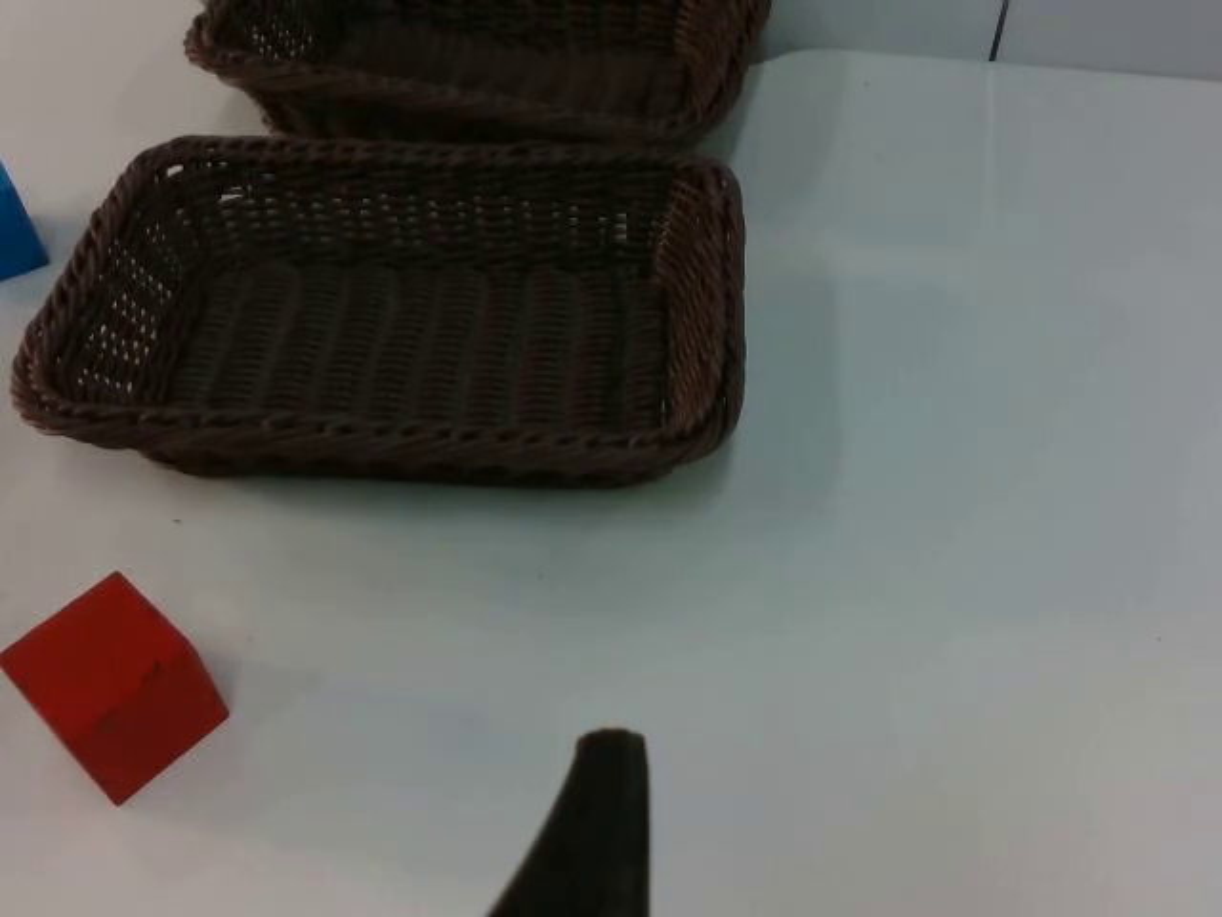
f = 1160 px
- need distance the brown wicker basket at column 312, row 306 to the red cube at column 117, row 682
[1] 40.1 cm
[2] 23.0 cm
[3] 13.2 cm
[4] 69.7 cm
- 2
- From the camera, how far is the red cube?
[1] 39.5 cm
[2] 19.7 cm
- 1
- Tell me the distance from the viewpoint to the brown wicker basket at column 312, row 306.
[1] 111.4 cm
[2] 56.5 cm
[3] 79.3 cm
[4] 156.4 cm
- 2
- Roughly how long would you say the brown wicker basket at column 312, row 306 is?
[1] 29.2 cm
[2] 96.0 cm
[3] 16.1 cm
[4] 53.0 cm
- 1
